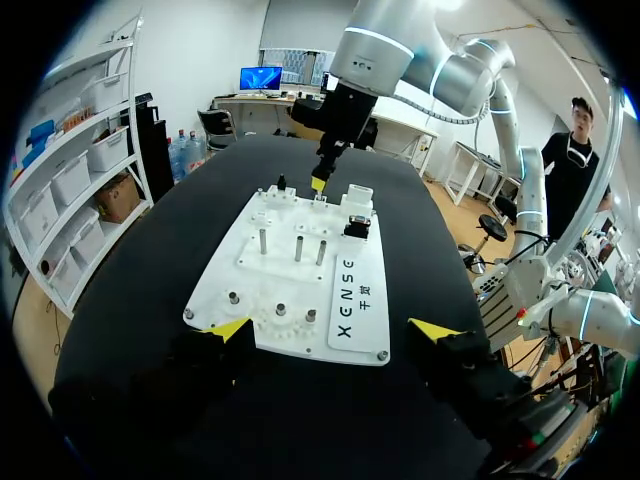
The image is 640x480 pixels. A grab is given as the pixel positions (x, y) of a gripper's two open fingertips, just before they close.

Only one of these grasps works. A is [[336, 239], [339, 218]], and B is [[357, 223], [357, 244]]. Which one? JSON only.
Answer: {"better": "B", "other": "slips"}

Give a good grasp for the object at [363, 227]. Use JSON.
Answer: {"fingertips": [[335, 231], [373, 234]]}

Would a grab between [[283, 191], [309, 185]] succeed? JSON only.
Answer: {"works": false, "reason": "finger_hits_object"}

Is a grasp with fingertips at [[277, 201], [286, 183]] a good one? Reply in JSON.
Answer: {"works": true}

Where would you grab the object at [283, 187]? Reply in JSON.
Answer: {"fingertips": [[263, 188], [300, 193]]}

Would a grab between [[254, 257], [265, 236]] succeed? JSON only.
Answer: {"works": true}

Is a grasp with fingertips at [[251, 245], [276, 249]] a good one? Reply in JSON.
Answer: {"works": true}

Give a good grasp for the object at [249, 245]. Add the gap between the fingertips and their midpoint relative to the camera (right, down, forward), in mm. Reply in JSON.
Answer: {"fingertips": [[237, 241], [271, 250]], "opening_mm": 53, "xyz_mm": [-106, 2, 282]}

